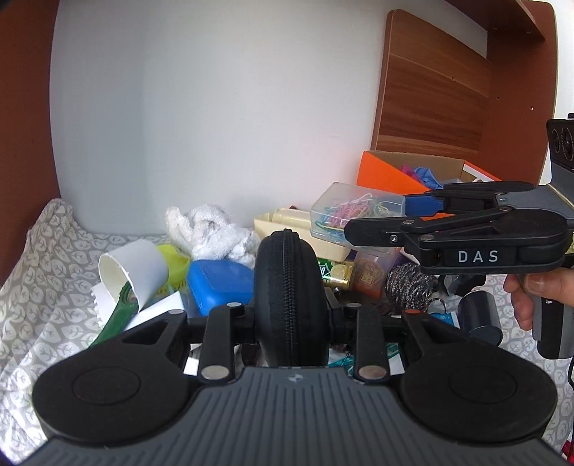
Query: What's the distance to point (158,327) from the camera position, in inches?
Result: 3.3 inches
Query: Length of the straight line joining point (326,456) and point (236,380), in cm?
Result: 3.2 centimetres
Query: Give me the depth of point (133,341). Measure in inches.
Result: 2.9 inches
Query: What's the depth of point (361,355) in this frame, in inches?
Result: 2.8 inches
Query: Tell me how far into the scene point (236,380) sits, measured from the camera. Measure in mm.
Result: 62 millimetres
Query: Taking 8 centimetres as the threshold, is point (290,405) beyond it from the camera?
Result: No
